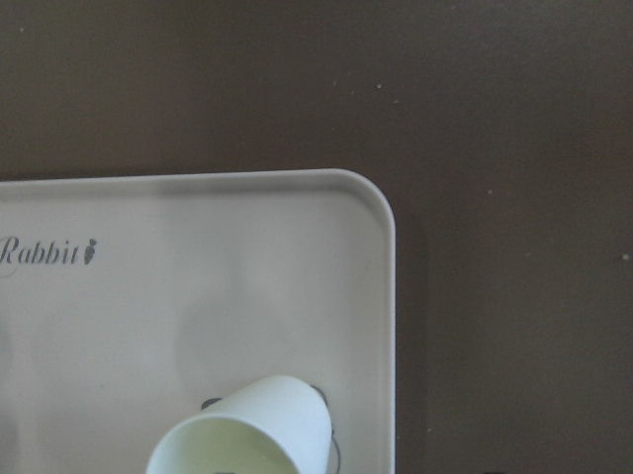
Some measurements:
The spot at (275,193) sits 27 centimeters from the camera.
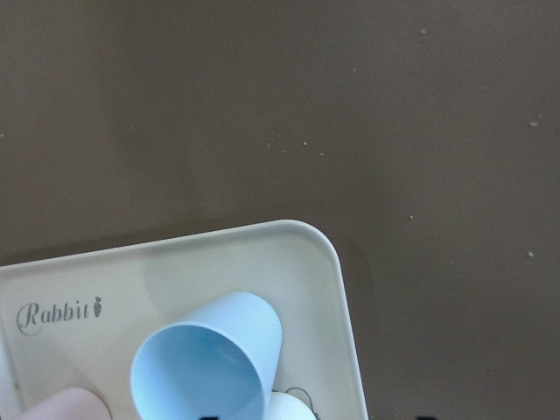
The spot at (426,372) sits 27 centimeters from the camera.
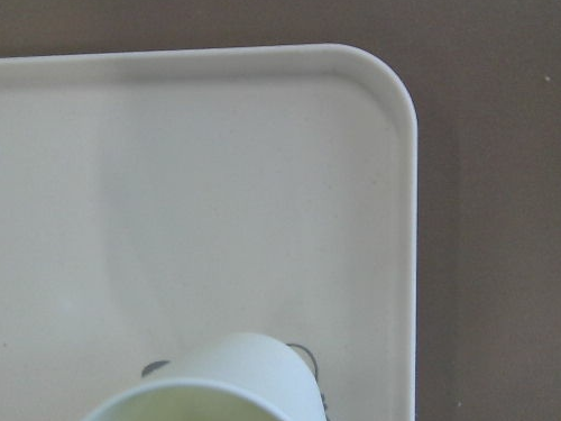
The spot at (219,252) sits 22 centimeters from the camera.
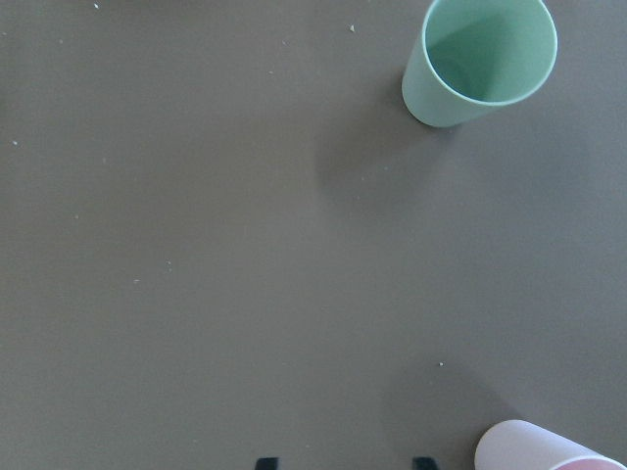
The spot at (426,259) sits 33 centimeters from the camera.
